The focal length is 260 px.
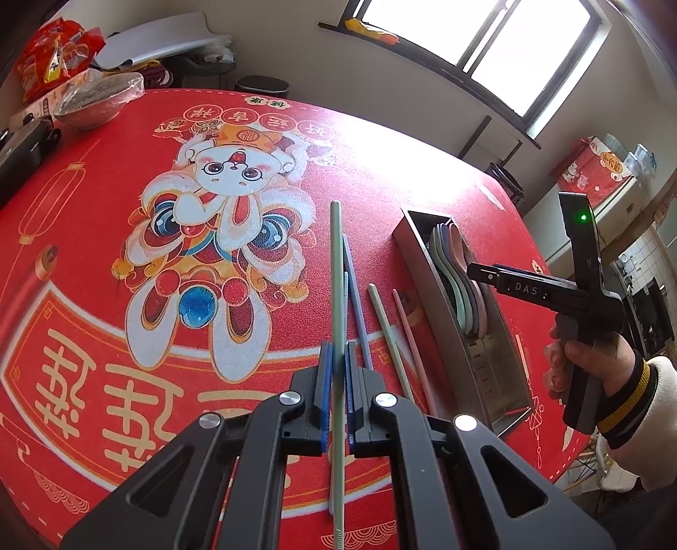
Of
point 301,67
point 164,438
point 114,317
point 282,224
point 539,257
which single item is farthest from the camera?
point 301,67

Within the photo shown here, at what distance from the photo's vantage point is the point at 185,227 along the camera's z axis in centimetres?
23.1

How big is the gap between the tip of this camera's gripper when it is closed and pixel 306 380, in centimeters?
4.1

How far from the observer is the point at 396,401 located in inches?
3.03

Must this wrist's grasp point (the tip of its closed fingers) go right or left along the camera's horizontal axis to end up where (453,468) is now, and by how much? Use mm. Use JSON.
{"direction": "right", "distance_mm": 32}

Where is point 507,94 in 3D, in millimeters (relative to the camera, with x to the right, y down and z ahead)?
(1101, -1197, 1069)

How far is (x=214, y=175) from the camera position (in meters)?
0.28

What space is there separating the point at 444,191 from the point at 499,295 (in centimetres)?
23.1

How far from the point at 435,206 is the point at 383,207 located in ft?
0.40

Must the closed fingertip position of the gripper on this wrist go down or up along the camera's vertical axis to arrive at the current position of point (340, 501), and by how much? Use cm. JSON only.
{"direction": "down", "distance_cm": 8.4}

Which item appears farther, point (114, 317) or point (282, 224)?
point (282, 224)

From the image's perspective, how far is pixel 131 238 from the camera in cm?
20.1

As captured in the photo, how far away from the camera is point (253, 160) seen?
1.049ft

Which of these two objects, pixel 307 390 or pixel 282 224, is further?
pixel 282 224

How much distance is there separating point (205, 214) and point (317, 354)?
18.5 cm

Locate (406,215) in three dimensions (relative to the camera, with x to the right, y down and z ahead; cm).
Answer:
(8.3, -7.9, 29.5)

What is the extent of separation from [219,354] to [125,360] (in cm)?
8.3

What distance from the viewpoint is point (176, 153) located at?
0.920 ft

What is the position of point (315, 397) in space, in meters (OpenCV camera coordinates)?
(-0.007, 0.038, 0.079)

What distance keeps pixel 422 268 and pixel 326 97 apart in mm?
1177

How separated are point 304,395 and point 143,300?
184 mm

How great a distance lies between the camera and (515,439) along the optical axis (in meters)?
0.23

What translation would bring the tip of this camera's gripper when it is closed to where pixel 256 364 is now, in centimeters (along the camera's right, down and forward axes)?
(-6.3, 3.0, 6.1)

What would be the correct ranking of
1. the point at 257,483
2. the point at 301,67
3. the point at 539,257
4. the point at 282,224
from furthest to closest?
the point at 301,67, the point at 539,257, the point at 282,224, the point at 257,483

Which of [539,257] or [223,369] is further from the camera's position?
[539,257]

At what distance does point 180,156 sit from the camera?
28.1 cm

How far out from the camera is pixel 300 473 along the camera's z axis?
155 millimetres
